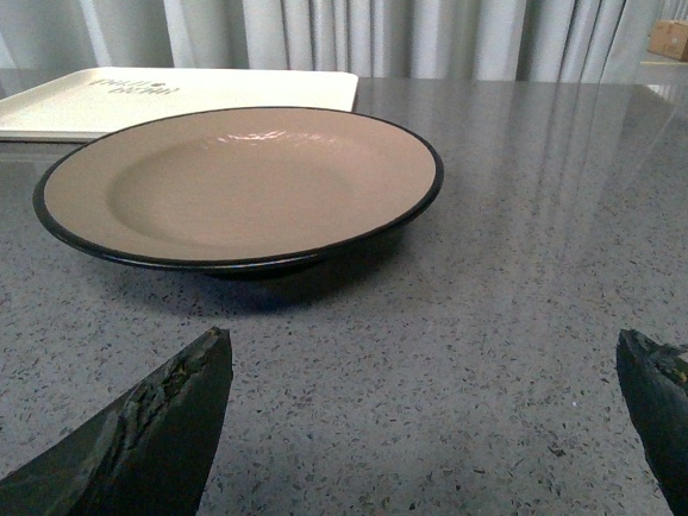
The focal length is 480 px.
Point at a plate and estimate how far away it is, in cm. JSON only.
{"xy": [233, 177], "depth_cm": 32.7}
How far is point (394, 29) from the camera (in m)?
0.681
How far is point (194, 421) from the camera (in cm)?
8.3
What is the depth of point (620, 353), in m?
0.101
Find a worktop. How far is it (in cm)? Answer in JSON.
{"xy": [494, 303], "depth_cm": 24.6}
